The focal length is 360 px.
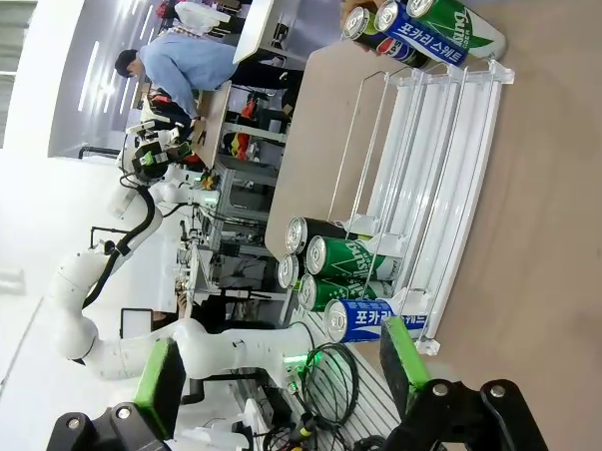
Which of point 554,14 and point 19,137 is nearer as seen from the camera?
point 554,14

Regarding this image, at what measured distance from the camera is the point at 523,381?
313 millimetres

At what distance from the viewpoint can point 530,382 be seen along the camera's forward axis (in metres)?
0.305

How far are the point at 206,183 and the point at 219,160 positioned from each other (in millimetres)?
249

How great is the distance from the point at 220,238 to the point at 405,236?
100.83 inches

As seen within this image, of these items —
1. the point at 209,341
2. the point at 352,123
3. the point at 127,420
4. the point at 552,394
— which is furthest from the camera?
the point at 209,341

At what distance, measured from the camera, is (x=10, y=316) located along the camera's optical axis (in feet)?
10.365

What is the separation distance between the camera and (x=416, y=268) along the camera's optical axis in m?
0.486

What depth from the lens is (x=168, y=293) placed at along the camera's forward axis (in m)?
2.833

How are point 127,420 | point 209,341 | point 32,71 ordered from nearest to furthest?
1. point 127,420
2. point 209,341
3. point 32,71

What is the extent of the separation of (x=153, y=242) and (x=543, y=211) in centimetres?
322.6

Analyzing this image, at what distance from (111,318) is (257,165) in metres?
2.136

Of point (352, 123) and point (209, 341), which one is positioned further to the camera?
point (209, 341)

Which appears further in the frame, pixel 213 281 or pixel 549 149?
pixel 213 281

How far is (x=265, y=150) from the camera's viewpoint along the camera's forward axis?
13.539 ft

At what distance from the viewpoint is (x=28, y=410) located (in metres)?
2.140

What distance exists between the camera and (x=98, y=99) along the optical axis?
5.144m

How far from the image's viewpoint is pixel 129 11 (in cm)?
517.6

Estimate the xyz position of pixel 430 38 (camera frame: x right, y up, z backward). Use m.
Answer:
(0.169, 0.248, -0.411)

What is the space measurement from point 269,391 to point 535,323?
3.496 feet

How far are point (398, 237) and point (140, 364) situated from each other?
2.339 feet

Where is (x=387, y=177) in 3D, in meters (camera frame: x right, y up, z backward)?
(0.142, 0.080, -0.579)

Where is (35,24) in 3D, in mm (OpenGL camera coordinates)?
(-3077, 2359, -2880)
